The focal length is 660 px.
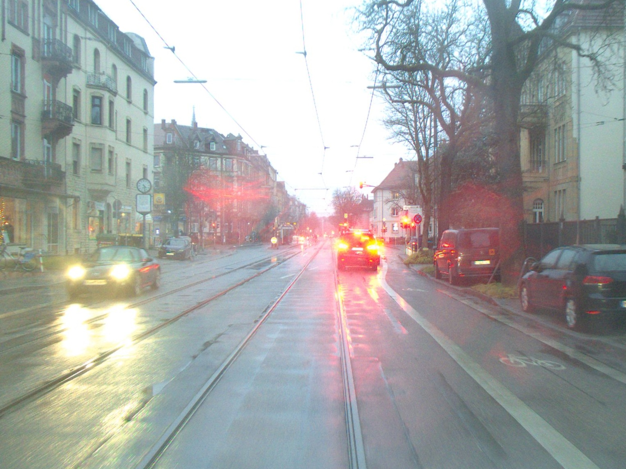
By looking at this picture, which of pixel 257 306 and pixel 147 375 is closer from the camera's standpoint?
pixel 147 375

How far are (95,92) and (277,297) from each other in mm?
34938

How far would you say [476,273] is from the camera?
72.3ft

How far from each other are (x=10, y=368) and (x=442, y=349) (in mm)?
5456

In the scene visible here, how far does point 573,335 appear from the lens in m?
11.0

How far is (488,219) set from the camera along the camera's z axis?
132 ft

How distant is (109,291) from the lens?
660 inches

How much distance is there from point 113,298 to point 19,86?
25.1 meters

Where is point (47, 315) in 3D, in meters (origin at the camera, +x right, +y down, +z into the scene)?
(-5.27, 1.53, 13.49)

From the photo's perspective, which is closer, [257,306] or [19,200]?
[257,306]

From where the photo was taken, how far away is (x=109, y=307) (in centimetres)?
1446

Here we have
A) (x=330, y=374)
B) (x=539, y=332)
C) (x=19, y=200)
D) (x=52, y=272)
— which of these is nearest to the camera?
(x=330, y=374)

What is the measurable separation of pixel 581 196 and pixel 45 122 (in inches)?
1283

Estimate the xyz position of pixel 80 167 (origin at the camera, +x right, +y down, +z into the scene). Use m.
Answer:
(-15.67, -4.28, 45.61)

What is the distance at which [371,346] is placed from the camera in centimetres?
935

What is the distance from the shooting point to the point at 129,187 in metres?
57.0

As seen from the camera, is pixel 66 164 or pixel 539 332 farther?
pixel 66 164

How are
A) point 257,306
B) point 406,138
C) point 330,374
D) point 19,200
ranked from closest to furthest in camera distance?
point 330,374 < point 257,306 < point 19,200 < point 406,138

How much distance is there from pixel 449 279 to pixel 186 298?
9.55 meters

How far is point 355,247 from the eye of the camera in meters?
30.0

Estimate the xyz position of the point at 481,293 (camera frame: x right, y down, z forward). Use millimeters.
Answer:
(4568, 1524, 17746)

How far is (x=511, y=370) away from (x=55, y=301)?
477 inches

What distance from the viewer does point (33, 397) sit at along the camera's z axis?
6.61 meters
